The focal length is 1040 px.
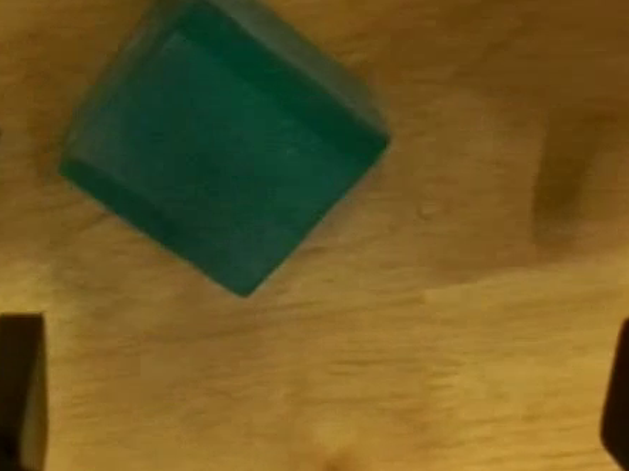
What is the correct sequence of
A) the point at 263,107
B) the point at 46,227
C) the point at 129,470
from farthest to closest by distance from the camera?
1. the point at 129,470
2. the point at 46,227
3. the point at 263,107

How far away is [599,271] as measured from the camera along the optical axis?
0.712 ft

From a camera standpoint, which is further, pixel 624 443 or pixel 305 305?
pixel 305 305

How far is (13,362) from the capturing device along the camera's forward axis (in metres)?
0.134

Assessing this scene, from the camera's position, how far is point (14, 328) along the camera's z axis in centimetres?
14.4

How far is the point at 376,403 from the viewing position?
0.225m

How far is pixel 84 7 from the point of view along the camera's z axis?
7.23 inches

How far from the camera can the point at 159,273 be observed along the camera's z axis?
20.7 centimetres

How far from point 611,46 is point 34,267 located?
0.375ft

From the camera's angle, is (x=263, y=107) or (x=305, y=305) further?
(x=305, y=305)

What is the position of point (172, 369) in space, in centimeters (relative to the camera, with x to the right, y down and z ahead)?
(-3.0, 2.8, 21.6)

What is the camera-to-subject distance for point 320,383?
22.2 centimetres

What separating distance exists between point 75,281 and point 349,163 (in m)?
0.068

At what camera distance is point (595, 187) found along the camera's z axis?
0.209 m

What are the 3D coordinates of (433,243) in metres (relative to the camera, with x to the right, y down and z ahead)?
(0.023, 0.002, 0.211)

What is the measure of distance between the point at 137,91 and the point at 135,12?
3.1 centimetres

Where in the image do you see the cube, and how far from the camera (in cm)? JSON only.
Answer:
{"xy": [225, 138], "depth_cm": 16.5}

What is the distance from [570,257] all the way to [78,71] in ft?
0.334
